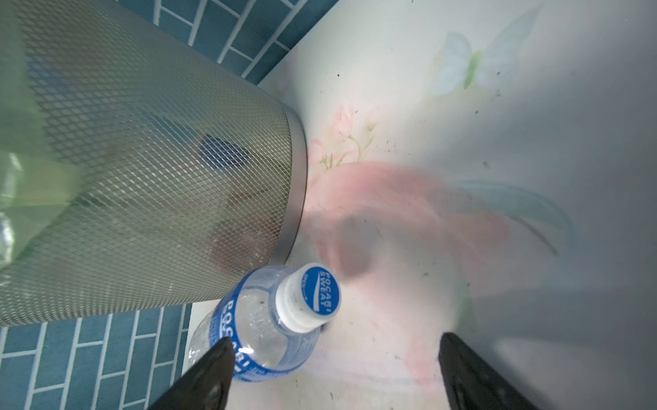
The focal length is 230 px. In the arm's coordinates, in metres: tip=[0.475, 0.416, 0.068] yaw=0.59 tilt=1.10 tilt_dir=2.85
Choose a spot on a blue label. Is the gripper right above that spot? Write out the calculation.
Blue label: at (320, 291)
Going straight down, the gripper lands at: (398, 334)
Error right in the picture ≈ -0.021 m
Error up in the picture ≈ 0.020 m
Picture right, in the arm's axes = (cos(yaw), sin(yaw)) = (cos(0.59), sin(0.59)) = (0.831, 0.556)
Picture up, in the arm's axes = (-sin(yaw), cos(yaw)) = (-0.556, 0.831)
Move = error right × picture right + error up × picture up = -0.021 × (0.831, 0.556) + 0.020 × (-0.556, 0.831) = (-0.029, 0.005) m
Target = tip + move = (0.475, 0.416) + (-0.029, 0.005) = (0.446, 0.421) m
Distance to move = √((-0.029)² + 0.005²) = 0.029 m
Lined up (within 0.02 m)? 0.029 ≥ 0.02, so no
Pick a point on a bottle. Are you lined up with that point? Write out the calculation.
Bottle: at (272, 312)
Going straight down, the gripper lands at: (398, 334)
Error right in the picture ≈ -0.049 m
Error up in the picture ≈ 0.010 m
Picture right, in the arm's axes = (cos(yaw), sin(yaw)) = (cos(0.59), sin(0.59)) = (0.831, 0.556)
Picture up, in the arm's axes = (-sin(yaw), cos(yaw)) = (-0.556, 0.831)
Move = error right × picture right + error up × picture up = -0.049 × (0.831, 0.556) + 0.010 × (-0.556, 0.831) = (-0.046, -0.019) m
Target = tip + move = (0.475, 0.416) + (-0.046, -0.019) = (0.429, 0.397) m
Distance to move = √((-0.046)² + (-0.019)²) = 0.050 m
Lined up (within 0.02 m)? 0.050 ≥ 0.02, so no
